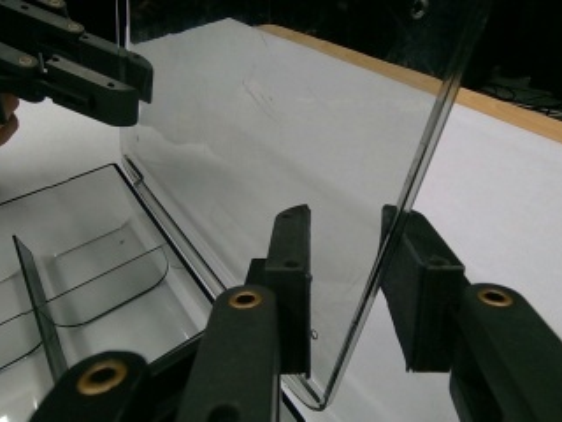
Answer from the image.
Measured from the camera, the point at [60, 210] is 221 millimeters away.
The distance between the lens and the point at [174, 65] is 181 millimeters.
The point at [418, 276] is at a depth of 71 millimeters.
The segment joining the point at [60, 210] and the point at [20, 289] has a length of 47 millimeters.
